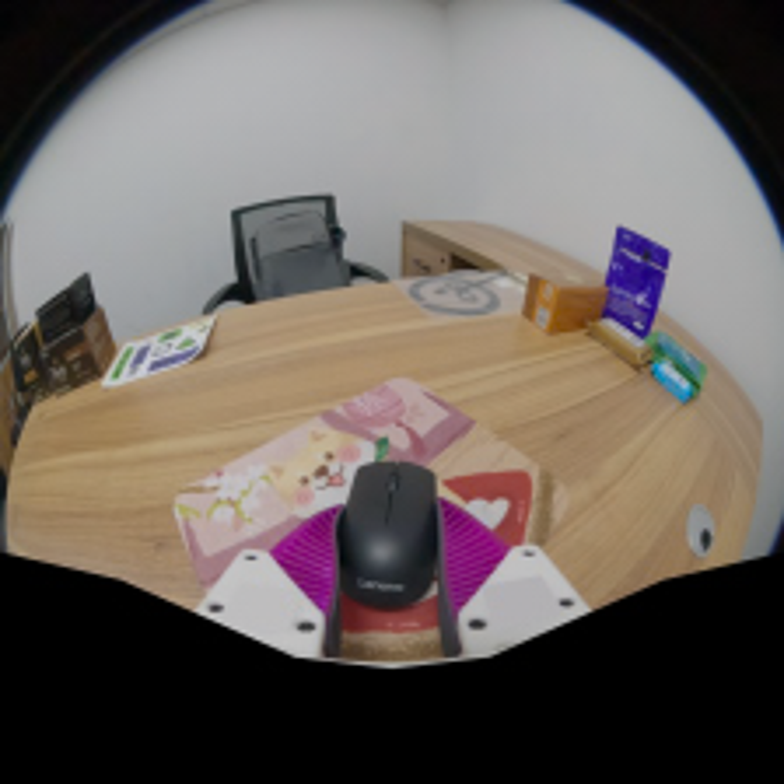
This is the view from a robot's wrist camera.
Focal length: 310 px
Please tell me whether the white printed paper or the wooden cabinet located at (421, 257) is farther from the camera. The wooden cabinet
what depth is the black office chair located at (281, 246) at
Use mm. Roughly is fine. 921 mm
